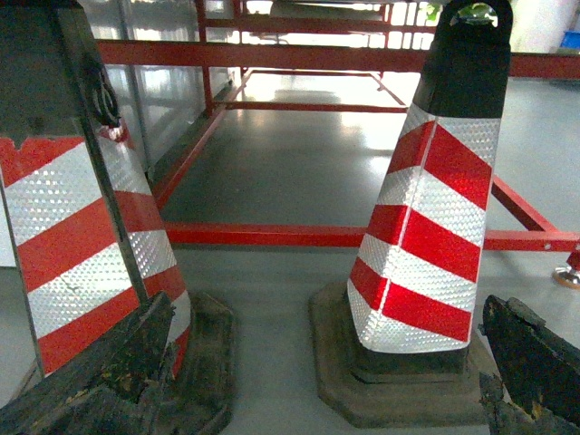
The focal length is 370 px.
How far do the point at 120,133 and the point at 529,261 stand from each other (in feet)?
3.58

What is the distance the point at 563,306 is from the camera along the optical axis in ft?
2.94

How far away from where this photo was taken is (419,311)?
61.1 centimetres

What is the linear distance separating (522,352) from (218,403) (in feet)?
1.98

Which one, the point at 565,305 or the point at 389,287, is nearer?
the point at 389,287

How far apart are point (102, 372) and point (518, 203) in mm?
1206

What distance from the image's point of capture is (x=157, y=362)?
9.0 cm

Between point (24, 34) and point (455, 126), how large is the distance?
500 mm

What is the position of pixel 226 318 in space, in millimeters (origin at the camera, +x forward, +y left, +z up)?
(757, 150, -191)

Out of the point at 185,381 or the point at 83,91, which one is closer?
the point at 83,91

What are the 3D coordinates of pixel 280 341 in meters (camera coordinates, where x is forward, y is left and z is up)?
(0.775, 0.038, -0.244)

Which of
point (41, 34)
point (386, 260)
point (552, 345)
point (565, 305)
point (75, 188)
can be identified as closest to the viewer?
point (552, 345)

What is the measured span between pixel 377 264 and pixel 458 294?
140mm

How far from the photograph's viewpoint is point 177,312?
1.990 feet

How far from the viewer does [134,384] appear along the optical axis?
0.260ft

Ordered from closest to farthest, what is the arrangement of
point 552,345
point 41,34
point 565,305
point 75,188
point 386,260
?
1. point 552,345
2. point 41,34
3. point 75,188
4. point 386,260
5. point 565,305

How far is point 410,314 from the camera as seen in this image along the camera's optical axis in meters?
0.61

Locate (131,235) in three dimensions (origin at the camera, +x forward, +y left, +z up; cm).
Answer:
(46.5, 21.2, -1.2)

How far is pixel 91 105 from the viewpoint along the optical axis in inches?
16.09

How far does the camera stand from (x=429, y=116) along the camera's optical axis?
494 millimetres

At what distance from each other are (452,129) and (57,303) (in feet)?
1.86

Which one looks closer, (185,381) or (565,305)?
(185,381)

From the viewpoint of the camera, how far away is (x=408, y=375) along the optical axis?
66.6cm
